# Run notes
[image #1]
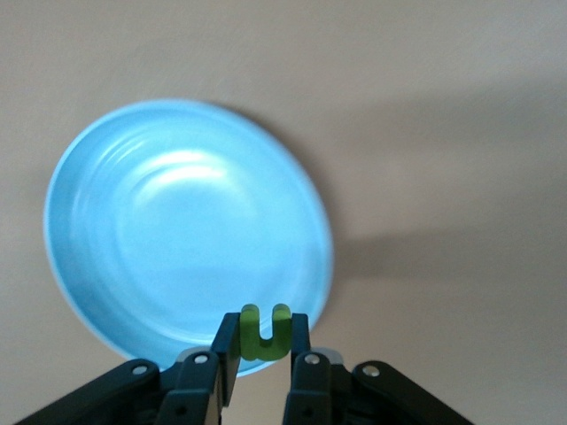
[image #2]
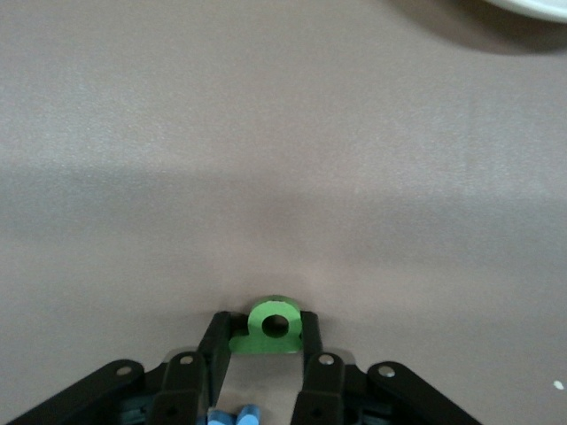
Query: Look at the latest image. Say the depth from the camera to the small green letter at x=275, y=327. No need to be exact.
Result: 15 centimeters
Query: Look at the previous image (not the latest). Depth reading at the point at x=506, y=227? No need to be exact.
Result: 22 centimeters
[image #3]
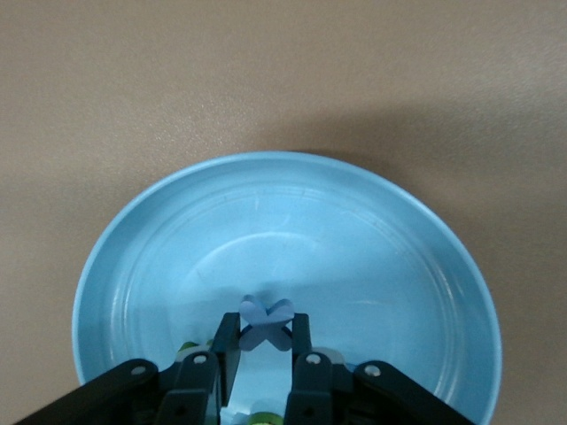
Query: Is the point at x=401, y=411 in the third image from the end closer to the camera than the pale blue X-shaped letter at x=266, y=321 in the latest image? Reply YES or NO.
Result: YES
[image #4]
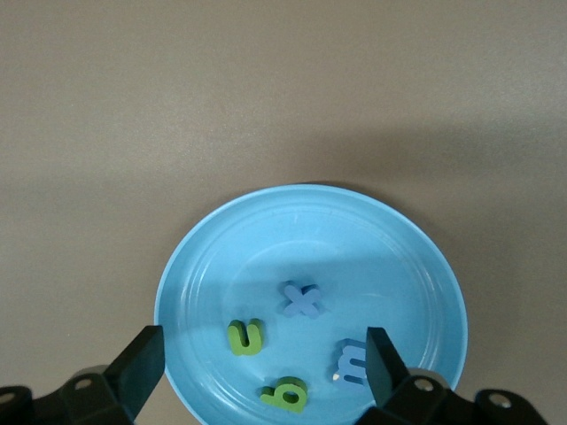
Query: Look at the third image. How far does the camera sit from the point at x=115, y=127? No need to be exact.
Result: 17 centimeters
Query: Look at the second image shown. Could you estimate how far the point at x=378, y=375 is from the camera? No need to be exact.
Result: 11 centimeters
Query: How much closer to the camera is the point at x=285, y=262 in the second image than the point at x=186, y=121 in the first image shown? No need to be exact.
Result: 6 centimeters
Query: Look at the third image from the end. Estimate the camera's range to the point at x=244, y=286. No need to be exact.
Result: 15 centimeters
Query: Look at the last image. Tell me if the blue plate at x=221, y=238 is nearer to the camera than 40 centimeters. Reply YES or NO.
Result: YES
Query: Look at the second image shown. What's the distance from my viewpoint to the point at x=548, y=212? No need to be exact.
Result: 15 centimeters
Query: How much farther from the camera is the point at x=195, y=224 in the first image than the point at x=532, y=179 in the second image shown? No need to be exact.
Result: 10 centimeters
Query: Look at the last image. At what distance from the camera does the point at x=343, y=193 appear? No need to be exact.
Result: 20 centimeters
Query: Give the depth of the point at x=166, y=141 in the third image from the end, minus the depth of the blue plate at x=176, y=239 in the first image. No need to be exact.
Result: -10 centimeters
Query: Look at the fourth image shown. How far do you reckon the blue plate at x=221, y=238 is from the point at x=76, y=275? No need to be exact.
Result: 12 centimeters
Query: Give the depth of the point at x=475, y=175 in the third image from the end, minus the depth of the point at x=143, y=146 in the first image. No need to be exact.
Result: -8 centimeters
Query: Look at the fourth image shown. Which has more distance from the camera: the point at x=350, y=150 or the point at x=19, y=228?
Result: The point at x=19, y=228
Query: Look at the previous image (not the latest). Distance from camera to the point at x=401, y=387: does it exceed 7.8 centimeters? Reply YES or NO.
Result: YES
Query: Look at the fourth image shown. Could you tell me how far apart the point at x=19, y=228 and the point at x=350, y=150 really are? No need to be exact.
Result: 25 centimeters
